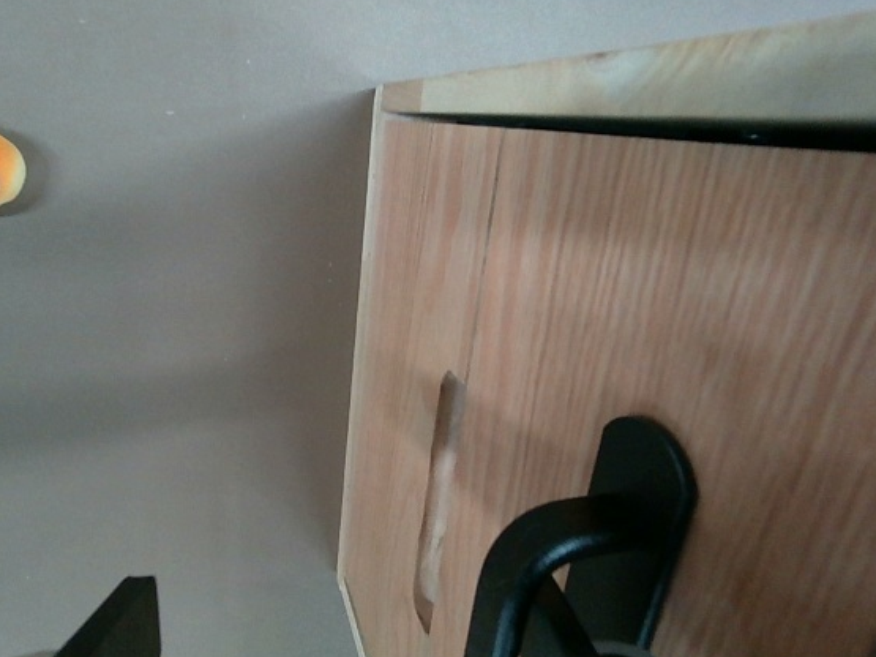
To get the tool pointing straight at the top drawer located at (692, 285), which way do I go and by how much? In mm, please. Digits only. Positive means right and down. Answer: [73, -73]
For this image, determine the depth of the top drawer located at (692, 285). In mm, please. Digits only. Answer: 120
